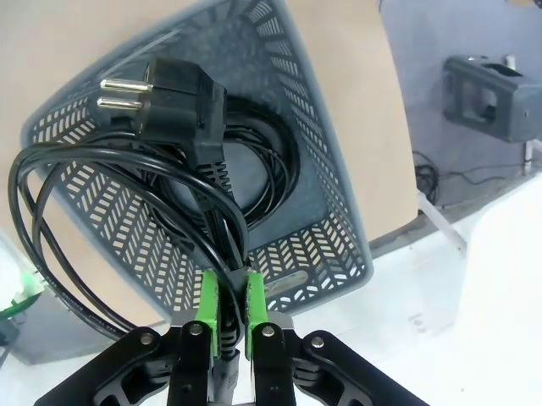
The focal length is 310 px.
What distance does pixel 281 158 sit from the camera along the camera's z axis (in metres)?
0.35

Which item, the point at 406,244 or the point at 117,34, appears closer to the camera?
the point at 117,34

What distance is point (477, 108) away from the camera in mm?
1246

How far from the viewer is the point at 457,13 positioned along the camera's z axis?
39.66 inches

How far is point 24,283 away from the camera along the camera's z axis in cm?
57.6

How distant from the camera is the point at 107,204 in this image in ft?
0.90

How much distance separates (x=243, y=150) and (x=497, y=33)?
1600 mm

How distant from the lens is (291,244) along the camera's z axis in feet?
1.33

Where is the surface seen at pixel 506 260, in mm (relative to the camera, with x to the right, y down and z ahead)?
(544, 116, 565)

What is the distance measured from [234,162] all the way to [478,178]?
1.72 meters

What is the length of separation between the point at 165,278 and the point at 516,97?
4.268 feet

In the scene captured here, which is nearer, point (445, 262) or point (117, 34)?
point (117, 34)

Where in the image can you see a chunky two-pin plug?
(195, 109)

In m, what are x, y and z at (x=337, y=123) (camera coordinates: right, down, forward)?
(0.077, -0.103, 0.349)

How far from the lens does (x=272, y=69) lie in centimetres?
30.1

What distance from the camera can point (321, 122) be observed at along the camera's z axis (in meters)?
0.22

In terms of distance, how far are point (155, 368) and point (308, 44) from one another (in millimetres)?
318

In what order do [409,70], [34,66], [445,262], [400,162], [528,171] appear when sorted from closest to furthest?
[34,66]
[400,162]
[409,70]
[445,262]
[528,171]
